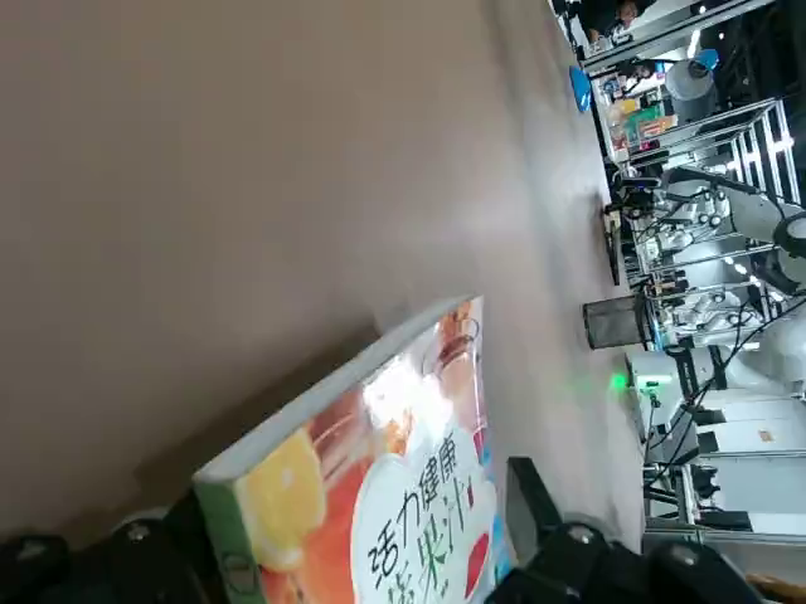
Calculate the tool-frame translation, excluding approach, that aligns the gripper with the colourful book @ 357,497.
left 0.3in, then down 0.4in
